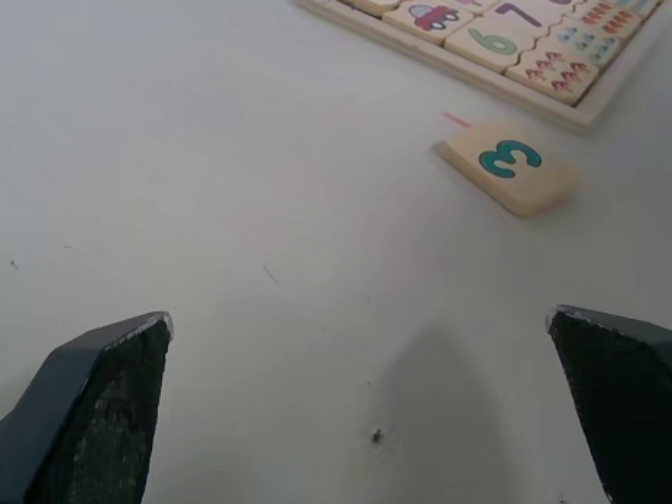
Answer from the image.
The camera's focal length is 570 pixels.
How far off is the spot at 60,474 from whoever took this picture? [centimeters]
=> About 5.9cm.
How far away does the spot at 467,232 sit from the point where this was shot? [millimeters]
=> About 169mm.
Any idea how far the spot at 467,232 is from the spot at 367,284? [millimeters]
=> About 41mm.
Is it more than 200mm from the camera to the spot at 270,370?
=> No.
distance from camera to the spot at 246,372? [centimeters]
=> About 12.2cm.
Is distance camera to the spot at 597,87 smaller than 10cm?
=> No.
